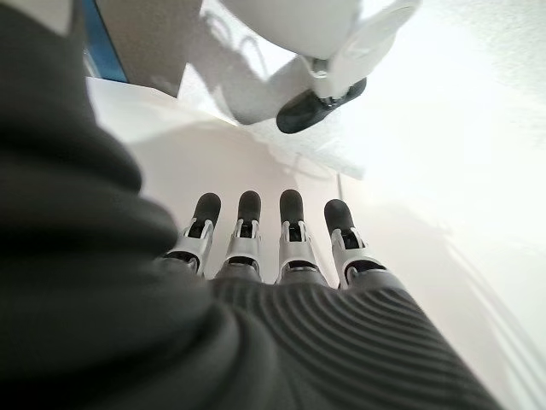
How far off is the spot at pixel x=108, y=36 from whoever took this picture in cm? Answer: 36.7
Out of the spot at pixel x=177, y=87 and the spot at pixel x=468, y=128, which one is the farther away? Answer: spot at pixel x=177, y=87
Is the spot at pixel x=471, y=206 at less than 90 cm from the camera? (Y/N) Answer: Y
How far into the scene is the spot at pixel x=515, y=170, counting from the camera in cm? Answer: 44.4
